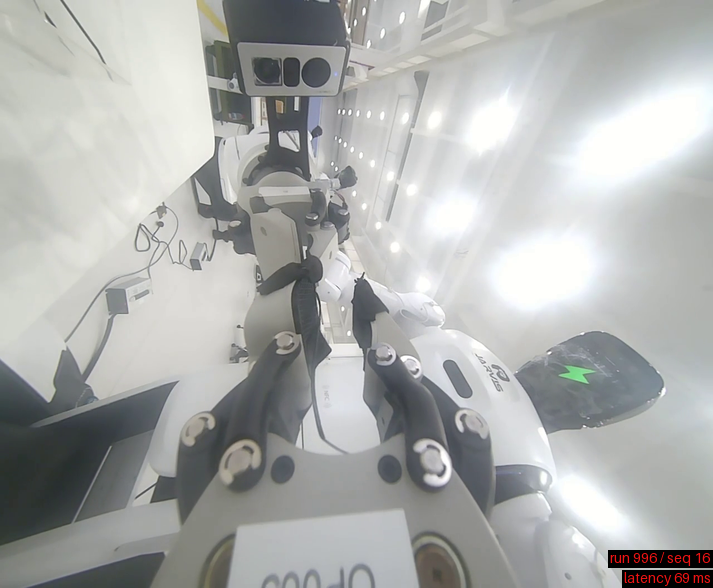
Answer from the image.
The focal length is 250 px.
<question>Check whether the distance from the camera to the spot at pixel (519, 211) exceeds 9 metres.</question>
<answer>No.</answer>
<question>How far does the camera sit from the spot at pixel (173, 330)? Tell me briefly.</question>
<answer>1.88 metres.</answer>
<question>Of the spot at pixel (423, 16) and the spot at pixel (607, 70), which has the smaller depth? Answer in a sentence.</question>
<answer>It looks like the spot at pixel (607, 70) is nearer.</answer>
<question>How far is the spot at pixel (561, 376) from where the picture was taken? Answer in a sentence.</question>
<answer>I'd say 0.51 metres.</answer>
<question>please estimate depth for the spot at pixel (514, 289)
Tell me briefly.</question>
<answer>Close to 3.88 metres.</answer>
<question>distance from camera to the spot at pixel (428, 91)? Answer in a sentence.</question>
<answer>It's 5.00 metres away.</answer>
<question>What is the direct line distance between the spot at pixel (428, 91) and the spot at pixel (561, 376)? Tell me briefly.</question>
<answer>Looks like 6.28 metres.</answer>
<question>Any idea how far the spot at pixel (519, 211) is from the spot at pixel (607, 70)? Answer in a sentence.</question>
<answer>I get 1.64 metres.</answer>
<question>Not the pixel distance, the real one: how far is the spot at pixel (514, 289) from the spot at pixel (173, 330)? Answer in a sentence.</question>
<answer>My estimate is 4.46 metres.</answer>
